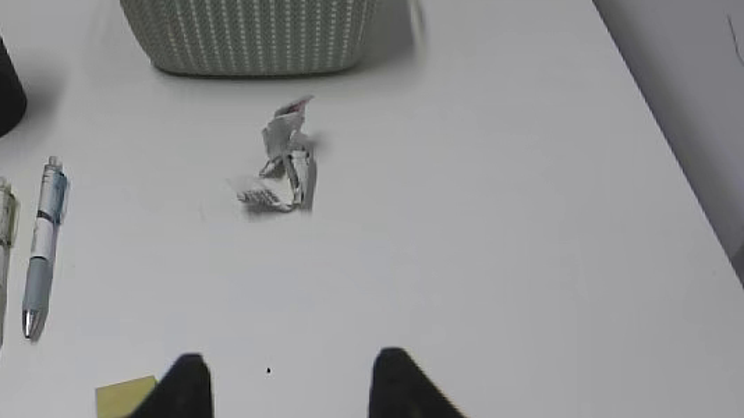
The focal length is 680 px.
State which way the eraser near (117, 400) must move sideways for it to be horizontally centred in the photo. -> Right
Should the robot shift its gripper right or left to close the space between the gripper and the basket near (206, 14)? -> Left
Compared to the eraser, is the basket near (206, 14) down or up on screen? -> Up
